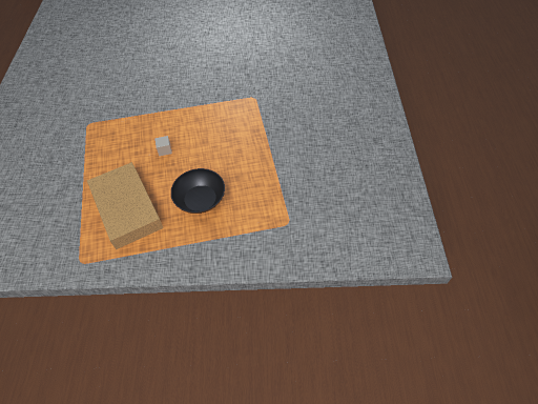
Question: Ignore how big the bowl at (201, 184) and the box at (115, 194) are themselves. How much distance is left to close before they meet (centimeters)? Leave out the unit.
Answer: 3

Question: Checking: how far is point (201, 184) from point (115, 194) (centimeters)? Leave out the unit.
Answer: 16

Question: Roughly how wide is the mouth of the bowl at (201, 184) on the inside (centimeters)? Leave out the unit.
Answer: 10

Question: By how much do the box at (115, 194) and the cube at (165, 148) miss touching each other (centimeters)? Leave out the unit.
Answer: 6

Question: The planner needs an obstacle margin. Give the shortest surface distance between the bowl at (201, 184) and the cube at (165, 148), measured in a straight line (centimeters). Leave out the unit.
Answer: 9

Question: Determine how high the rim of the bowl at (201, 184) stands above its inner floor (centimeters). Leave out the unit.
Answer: 3

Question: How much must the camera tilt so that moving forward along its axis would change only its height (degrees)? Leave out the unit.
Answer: 35

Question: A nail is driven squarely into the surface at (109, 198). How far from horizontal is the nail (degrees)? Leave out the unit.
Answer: 90

